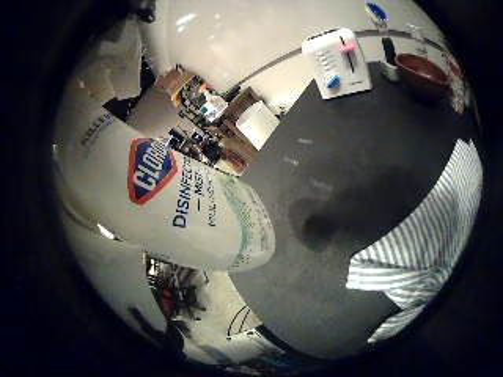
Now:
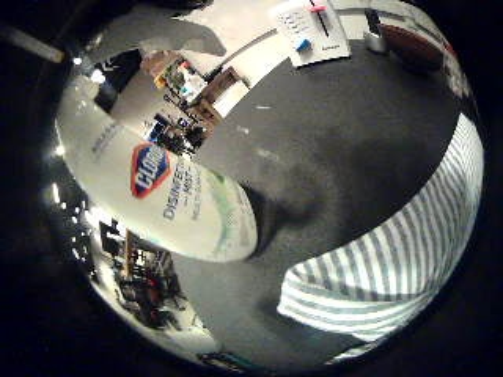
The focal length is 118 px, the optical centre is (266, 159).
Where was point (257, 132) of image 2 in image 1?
[306, 165]
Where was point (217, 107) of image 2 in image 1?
[243, 129]
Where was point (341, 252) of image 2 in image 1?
[377, 244]
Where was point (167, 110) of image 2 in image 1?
[183, 126]
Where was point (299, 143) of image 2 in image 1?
[345, 177]
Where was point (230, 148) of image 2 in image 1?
[282, 177]
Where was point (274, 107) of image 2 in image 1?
[316, 142]
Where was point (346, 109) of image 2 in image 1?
[375, 148]
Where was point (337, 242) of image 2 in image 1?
[374, 239]
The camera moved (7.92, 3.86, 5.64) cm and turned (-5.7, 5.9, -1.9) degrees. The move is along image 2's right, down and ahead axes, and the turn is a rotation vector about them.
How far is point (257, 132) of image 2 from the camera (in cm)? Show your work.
In image 1: (306, 165)
Lens distortion: small
Corrected for the turn = (306, 165) rotated by (5.7, -5.9, 1.9) degrees = (293, 154)
Shift in x = 293 - 257 = 36 px
Pixels from centre = 293 - 266 = 27 px
Depth = (focal length * move right - pixels from centre * move ahead) / shift = (118 * 7.92 - 27 * 5.64) / 36 = (934.56 - 152.28) / 36 = 782.28 / 36 = 21.7 cm
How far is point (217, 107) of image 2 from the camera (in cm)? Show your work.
In image 1: (243, 129)
Lens distortion: too large to triangulate
Depth by eye ~ 77.2 cm
